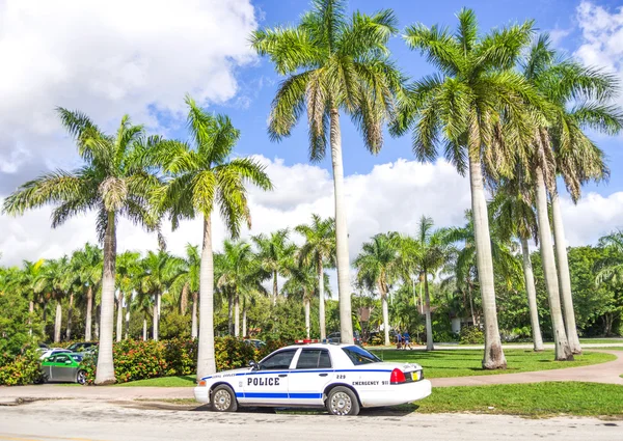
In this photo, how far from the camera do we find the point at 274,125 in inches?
716

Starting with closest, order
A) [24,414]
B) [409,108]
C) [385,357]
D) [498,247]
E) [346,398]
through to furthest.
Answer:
[346,398] → [24,414] → [409,108] → [385,357] → [498,247]

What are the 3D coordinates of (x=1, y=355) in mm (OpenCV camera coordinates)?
(-13134, 5720, 21016)

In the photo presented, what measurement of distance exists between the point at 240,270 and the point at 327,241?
1027cm

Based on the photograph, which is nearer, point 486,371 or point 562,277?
point 486,371

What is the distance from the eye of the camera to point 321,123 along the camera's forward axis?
56.5 ft

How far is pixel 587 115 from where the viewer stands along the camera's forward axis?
24.1m

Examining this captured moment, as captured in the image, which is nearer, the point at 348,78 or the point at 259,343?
the point at 348,78

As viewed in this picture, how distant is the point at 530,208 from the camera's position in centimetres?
2847

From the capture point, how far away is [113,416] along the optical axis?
1155 cm

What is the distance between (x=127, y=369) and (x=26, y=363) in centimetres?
469

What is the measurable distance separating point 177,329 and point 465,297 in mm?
36013

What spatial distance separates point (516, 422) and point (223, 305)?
66.0 metres

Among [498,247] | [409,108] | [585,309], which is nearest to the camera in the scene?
[409,108]

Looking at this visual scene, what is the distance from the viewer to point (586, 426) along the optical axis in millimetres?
8508

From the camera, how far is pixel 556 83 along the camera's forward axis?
22.7 meters

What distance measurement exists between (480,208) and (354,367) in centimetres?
1055

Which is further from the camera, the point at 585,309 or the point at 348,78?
the point at 585,309

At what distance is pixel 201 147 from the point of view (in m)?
19.2

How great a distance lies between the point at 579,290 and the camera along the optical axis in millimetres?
47312

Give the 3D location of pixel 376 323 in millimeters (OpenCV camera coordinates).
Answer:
(10297, 16310, 78688)

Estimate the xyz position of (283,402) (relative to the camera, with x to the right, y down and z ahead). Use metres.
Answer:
(-0.59, 3.92, 10.71)

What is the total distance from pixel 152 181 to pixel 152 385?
8290 mm
